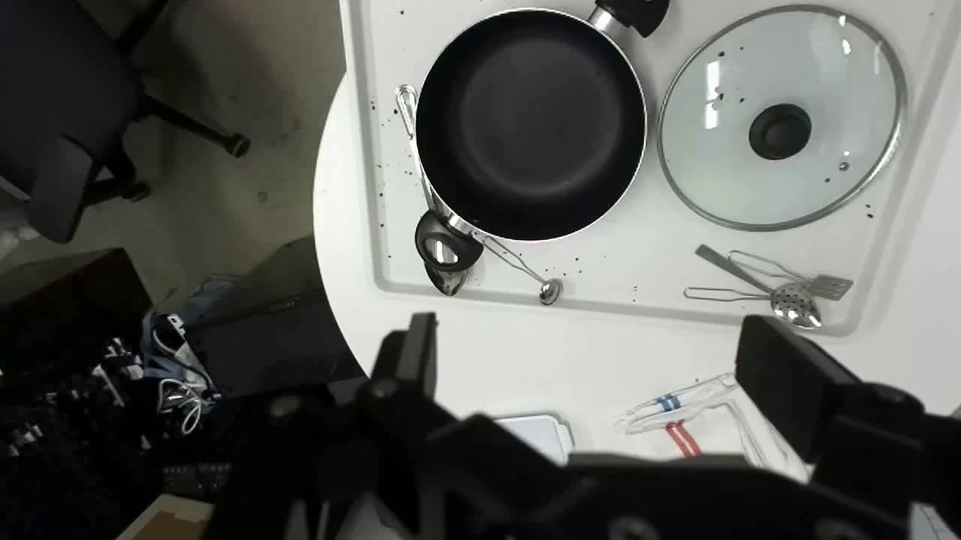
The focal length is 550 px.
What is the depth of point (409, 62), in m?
0.69
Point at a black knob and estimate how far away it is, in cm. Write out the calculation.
Pixel: (778, 136)
Edges: (770, 107), (790, 156)
Size in pixels = √((790 − 770)² + (156 − 107)²) = 53 px
Physical size ≈ 5.6 cm
Depth = focal length × physical size / size in pixels = 550 × 5.6 / 53 = 58.1 cm
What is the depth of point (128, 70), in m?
1.12
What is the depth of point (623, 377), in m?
0.82
